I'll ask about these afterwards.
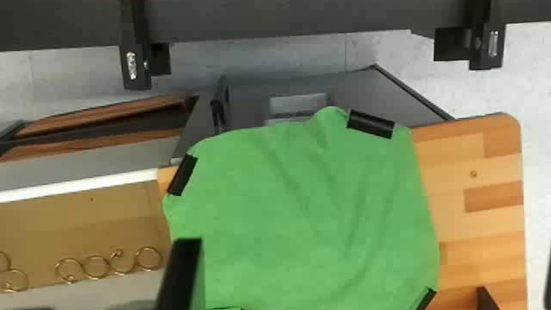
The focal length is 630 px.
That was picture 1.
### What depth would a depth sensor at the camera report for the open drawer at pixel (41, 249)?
82.2 cm

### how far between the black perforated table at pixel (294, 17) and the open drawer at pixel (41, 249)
49.9 cm

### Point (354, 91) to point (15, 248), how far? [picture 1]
55.0 cm

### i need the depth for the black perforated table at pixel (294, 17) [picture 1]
51.9 cm

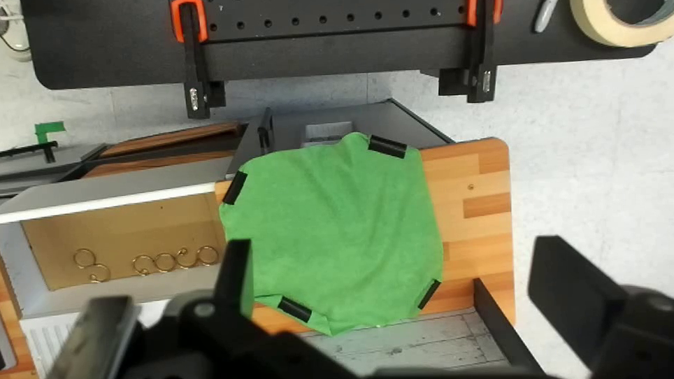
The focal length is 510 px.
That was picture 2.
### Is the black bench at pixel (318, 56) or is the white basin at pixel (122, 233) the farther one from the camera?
the white basin

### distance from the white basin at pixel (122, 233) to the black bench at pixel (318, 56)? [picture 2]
47.8 cm

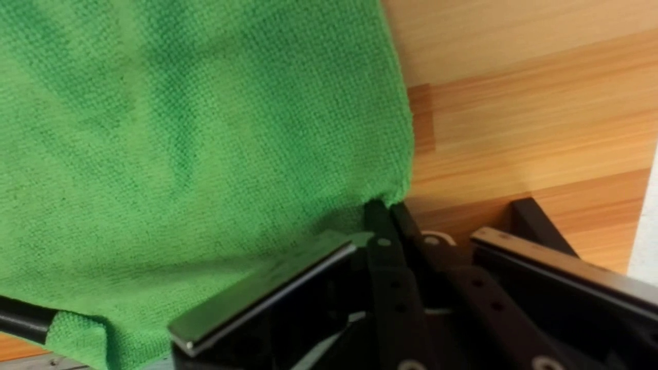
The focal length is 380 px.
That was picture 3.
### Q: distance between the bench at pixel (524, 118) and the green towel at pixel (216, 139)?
12.8 cm

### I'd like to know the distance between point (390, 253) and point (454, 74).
7.6 cm

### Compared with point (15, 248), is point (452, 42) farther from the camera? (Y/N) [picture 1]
N

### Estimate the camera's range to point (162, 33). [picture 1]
52.0 cm

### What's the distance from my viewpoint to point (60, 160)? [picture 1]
85.2 cm

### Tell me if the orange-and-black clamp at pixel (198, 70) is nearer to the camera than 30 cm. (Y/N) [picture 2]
N

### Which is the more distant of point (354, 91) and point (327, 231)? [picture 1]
point (354, 91)

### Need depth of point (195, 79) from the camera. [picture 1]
129.7 cm

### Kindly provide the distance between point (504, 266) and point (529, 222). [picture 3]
5.8 cm

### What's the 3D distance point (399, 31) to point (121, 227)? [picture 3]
15.1 cm

